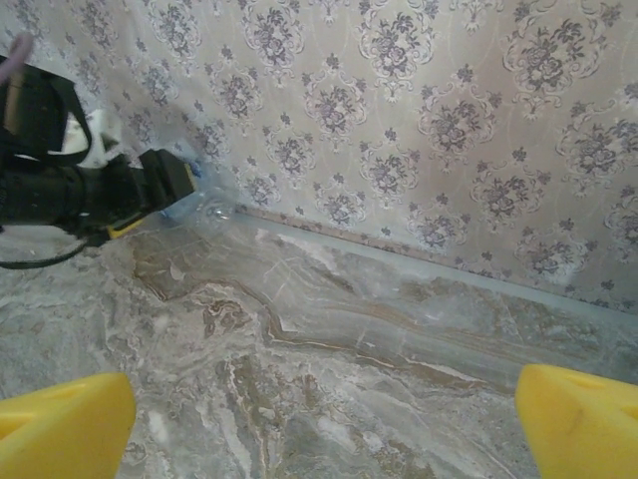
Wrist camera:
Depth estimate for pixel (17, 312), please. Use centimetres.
44.3
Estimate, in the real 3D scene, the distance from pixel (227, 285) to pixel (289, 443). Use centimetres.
18.9
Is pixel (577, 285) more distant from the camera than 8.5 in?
Yes
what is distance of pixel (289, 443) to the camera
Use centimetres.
32.2
